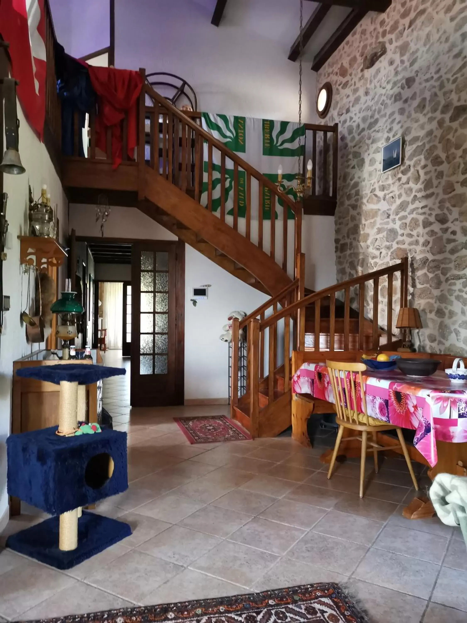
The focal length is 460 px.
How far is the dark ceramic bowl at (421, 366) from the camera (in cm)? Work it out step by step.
Edges: (396, 363), (440, 363)
Actual size: about 28.5 cm
Apparent size = 440 - 396 = 44 px
Depth = focal length * actual size / apparent size = 460 * 28.5 / 44 = 298.0 cm
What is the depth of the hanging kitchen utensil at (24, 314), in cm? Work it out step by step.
Edges: (26, 265), (30, 326)
Actual size: about 38.5 cm
Apparent size = sqrt((30 - 26)^2 + (326 - 265)^2) = 61 px
Depth = focal length * actual size / apparent size = 460 * 38.5 / 61 = 290.3 cm
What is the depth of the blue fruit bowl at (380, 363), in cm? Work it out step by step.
Edges: (361, 359), (400, 358)
Actual size: about 28.1 cm
Apparent size = sqrt((400 - 361)^2 + (359 - 358)^2) = 39 px
Depth = focal length * actual size / apparent size = 460 * 28.1 / 39 = 331.4 cm
